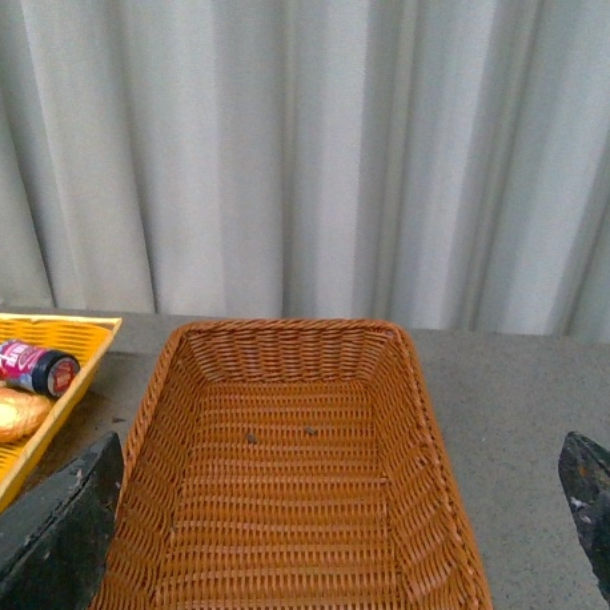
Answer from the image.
Counting only the direction the gripper points, the brown basket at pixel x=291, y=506 is ahead of the jaw tips by 213 millimeters.
To point right at the brown basket, I need to shift 5 millimeters to the left and 261 millimeters down.
